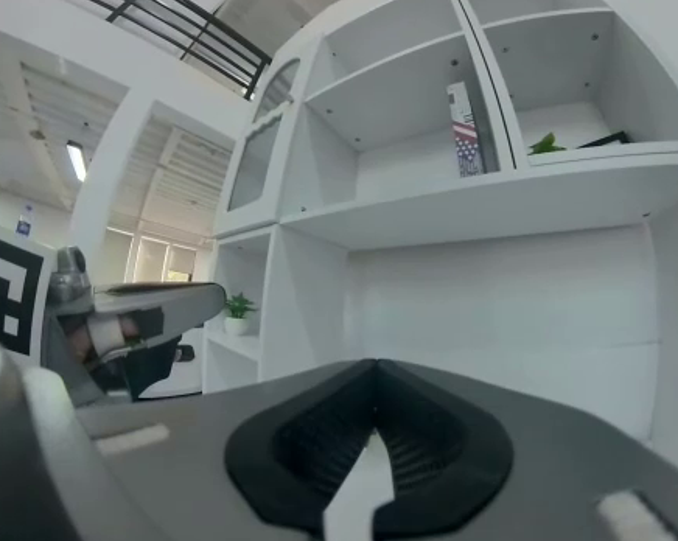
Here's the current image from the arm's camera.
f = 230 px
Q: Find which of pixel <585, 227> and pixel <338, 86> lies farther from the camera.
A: pixel <338, 86>
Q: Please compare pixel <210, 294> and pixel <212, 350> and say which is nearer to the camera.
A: pixel <210, 294>
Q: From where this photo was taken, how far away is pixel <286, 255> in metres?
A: 0.462m
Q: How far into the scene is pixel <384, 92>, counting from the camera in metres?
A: 0.427m
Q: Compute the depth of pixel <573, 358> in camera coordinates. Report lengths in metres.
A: 0.298m
